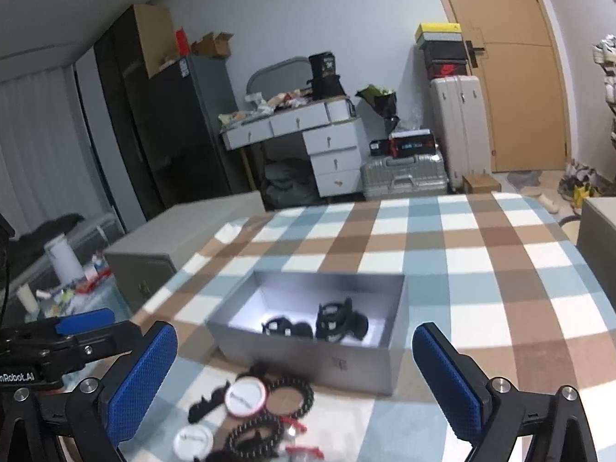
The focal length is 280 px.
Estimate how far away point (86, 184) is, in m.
2.701
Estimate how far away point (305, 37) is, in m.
1.782
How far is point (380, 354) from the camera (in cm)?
18.6
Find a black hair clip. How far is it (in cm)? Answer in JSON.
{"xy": [338, 321], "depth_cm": 26.1}
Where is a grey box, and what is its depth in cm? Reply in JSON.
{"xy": [368, 367], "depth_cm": 19.7}
